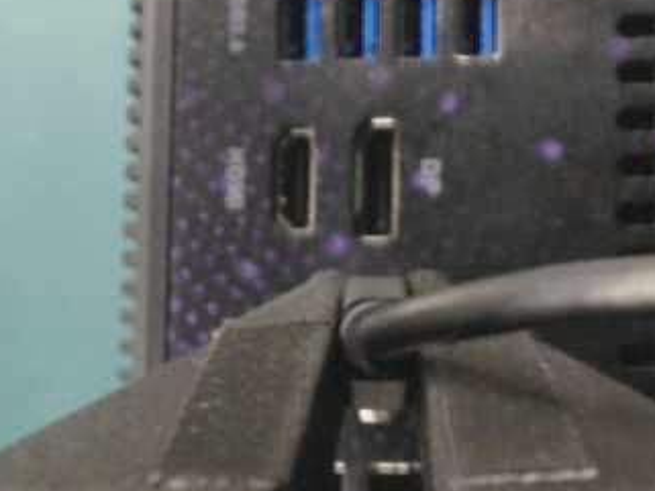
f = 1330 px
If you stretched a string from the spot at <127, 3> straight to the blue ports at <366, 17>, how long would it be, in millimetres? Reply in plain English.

~217 mm

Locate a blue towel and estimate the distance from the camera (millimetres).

No blue towel in view, so I can't say.

